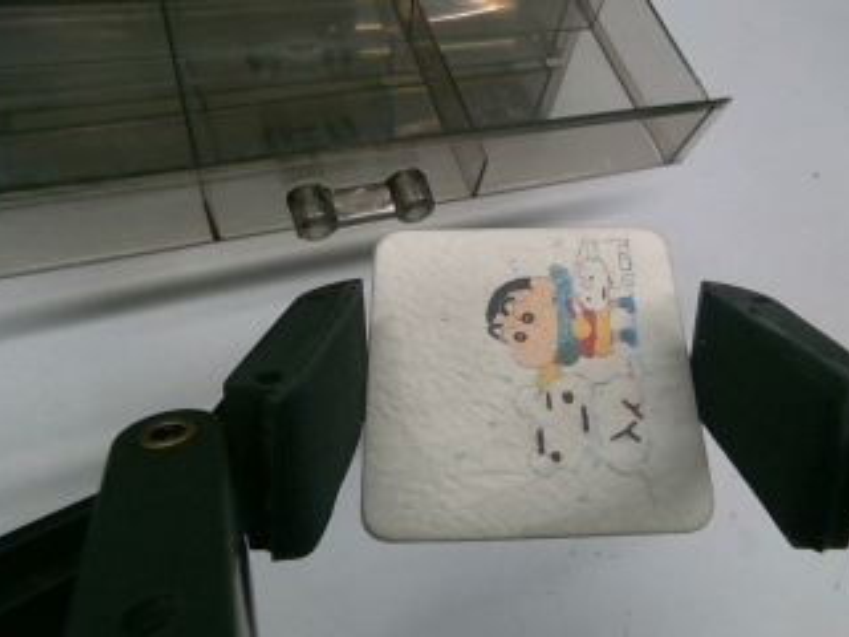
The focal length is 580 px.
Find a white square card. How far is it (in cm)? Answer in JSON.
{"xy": [534, 386], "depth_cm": 9.7}
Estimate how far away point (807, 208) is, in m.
0.297
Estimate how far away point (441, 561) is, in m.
0.183
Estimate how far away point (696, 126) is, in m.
0.176
